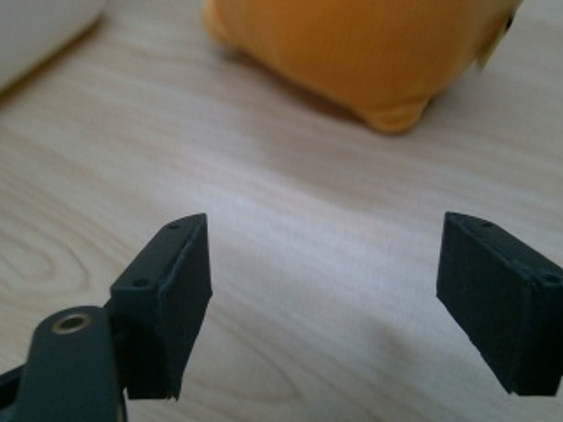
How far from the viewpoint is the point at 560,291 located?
0.206 ft

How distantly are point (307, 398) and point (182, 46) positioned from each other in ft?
0.595

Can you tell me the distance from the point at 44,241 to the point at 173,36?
0.131 meters

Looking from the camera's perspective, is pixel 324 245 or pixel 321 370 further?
pixel 324 245

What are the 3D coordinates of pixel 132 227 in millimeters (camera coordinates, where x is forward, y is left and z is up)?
(143, 55, -6)

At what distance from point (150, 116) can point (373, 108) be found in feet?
0.326

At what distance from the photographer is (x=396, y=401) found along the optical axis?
0.361 feet

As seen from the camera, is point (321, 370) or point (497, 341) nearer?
point (497, 341)

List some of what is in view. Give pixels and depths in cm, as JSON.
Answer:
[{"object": "toy", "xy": [359, 53], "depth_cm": 13.9}]

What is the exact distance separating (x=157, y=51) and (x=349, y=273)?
0.508 feet

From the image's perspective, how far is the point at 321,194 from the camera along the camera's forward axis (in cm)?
15.1

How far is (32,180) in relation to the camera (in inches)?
6.09

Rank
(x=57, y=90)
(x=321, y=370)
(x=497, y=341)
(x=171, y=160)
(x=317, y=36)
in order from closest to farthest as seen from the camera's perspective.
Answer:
(x=497, y=341)
(x=321, y=370)
(x=317, y=36)
(x=171, y=160)
(x=57, y=90)

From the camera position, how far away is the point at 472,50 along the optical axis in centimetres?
14.1

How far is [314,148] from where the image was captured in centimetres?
16.5

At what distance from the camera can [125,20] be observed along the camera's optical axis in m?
0.219

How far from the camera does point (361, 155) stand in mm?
163

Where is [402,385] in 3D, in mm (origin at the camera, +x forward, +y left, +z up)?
(112, -36, -52)
